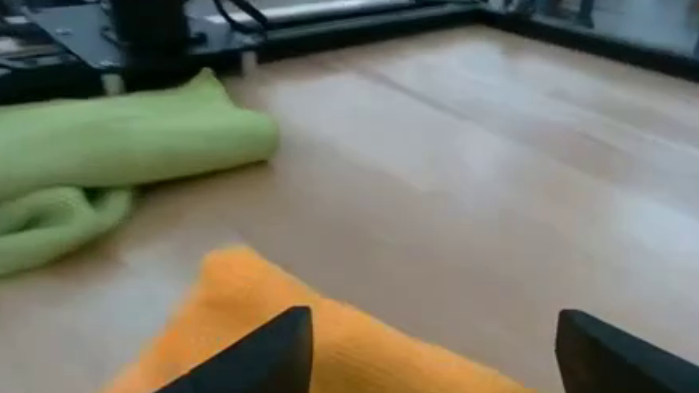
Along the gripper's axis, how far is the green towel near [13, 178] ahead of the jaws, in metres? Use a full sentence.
The axial distance from the jaws to the green towel is 0.103 meters.
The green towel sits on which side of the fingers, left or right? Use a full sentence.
To grasp the green towel, the jaws have to slide left.
